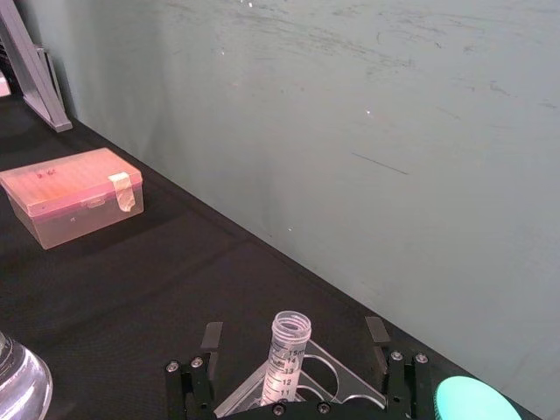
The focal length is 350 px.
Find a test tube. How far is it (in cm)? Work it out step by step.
Location: (286, 354)
Endpoints: (268, 357), (302, 362)
Apparent span = sqrt((302 - 268)^2 + (362 - 357)^2) = 34 px
Real span: about 1.6 cm
Distance from the camera = focal length * real span / apparent span = 350 * 1.6 / 34 = 16.5 cm
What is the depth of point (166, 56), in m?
0.920
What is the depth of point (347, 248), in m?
0.777
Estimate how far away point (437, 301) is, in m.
0.681
